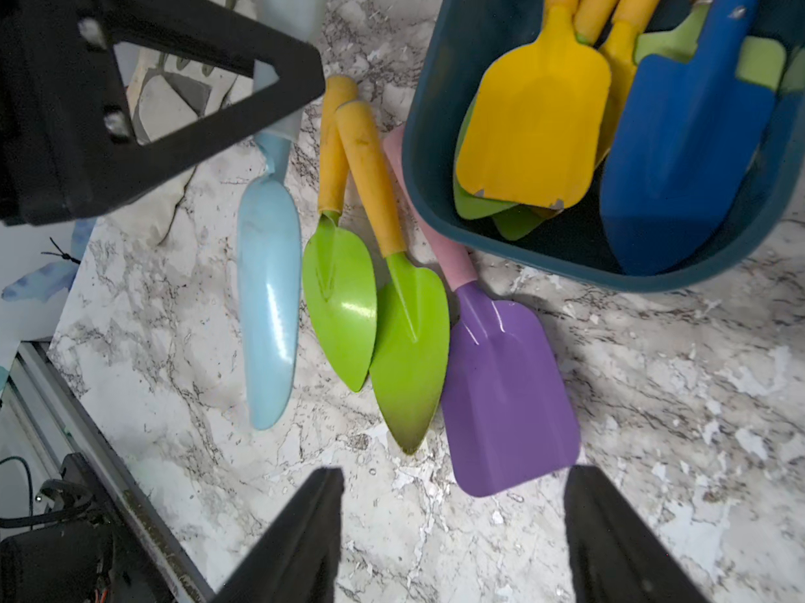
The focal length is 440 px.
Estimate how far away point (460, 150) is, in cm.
23.0
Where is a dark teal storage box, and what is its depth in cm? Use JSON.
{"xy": [493, 1], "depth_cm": 25.1}
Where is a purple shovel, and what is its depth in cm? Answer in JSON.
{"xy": [511, 420], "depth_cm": 22.9}
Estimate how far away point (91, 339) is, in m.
0.473
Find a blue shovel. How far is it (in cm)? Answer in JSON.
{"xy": [696, 115], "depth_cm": 19.7}
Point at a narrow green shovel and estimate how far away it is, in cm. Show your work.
Location: (411, 339)
Opposite edges: (384, 155), (422, 439)
Apparent size = √((422 − 384)² + (439 − 155)²) = 287 px
True size ≈ 16.8 cm
Depth = focal length × true size / apparent size = 440 × 16.8 / 287 = 25.8 cm
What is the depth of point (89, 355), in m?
0.469
